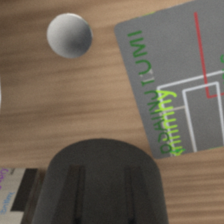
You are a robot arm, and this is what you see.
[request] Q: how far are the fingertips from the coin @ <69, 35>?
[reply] Around 6.2 cm, I'd say.
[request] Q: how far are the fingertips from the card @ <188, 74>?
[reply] Around 6.1 cm, I'd say.
